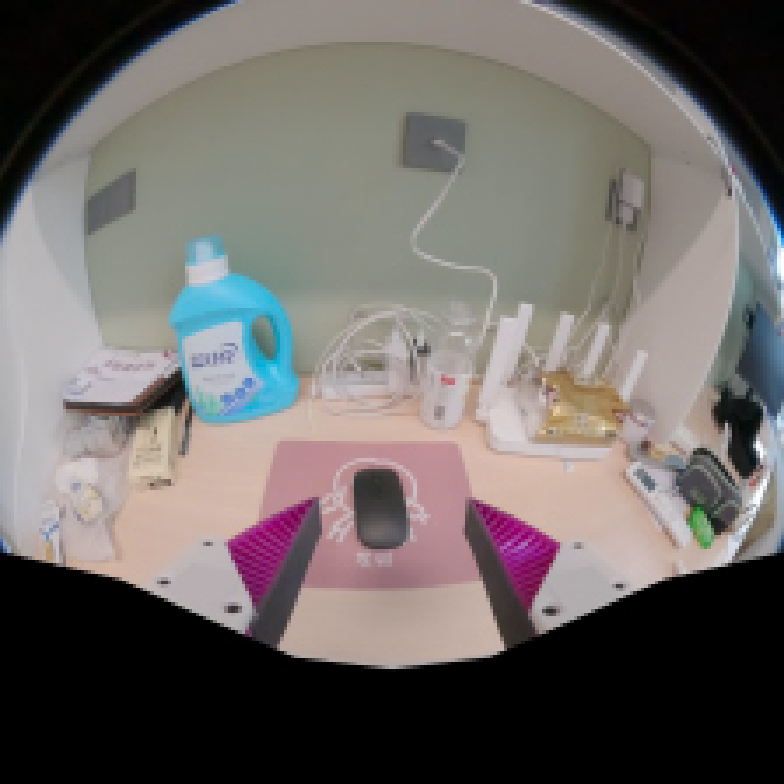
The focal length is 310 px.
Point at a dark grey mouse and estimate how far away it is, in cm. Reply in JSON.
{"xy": [383, 512], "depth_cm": 31.7}
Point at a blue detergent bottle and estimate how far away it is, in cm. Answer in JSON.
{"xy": [222, 337], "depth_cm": 35.4}
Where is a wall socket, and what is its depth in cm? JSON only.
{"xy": [435, 145], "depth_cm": 31.5}
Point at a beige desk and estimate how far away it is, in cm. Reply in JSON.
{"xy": [211, 484], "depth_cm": 34.1}
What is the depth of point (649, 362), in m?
0.439
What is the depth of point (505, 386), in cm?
49.7
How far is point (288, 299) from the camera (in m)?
0.461
